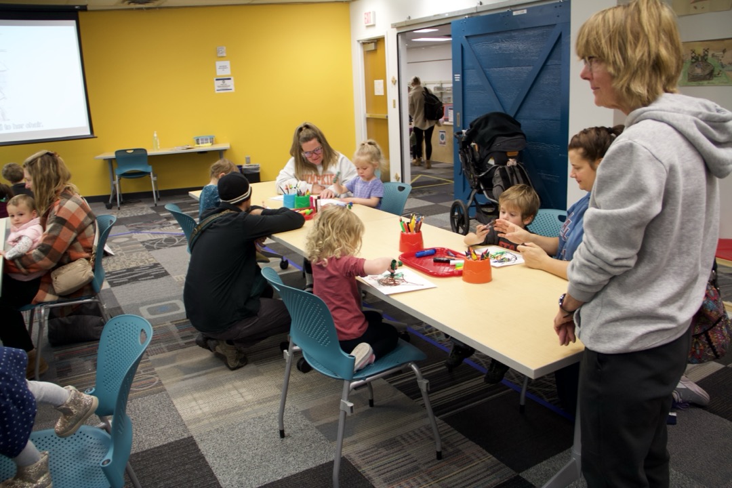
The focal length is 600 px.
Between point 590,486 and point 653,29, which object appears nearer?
point 653,29

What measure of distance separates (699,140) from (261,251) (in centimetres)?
364

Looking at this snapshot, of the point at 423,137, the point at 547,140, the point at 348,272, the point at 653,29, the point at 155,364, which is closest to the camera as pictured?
the point at 653,29

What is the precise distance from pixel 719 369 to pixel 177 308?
11.2 feet

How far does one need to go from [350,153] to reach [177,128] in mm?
2665

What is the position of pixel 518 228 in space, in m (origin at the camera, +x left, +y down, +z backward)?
(-0.70, -0.07, -2.75)

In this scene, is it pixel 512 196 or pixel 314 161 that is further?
pixel 314 161

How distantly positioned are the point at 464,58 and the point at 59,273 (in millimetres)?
4816

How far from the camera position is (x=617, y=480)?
4.87 ft

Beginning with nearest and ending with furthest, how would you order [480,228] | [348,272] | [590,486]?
[590,486] < [348,272] < [480,228]

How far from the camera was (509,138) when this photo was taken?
17.9ft

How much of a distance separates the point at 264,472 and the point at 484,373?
129 centimetres

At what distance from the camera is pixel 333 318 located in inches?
95.3

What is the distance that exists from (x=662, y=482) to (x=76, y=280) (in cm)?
296

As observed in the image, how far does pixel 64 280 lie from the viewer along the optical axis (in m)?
3.30

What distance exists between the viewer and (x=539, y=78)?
5.62 meters

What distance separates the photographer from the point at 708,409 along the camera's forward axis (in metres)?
2.71

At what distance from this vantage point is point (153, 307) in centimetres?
437

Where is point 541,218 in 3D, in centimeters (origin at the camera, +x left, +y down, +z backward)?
(-91, -13, -312)

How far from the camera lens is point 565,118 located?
5367 millimetres

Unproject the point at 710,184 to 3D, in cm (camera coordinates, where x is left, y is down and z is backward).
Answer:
(-78, -14, -137)

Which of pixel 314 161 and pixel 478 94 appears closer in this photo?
pixel 314 161

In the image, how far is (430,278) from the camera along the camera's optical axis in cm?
248
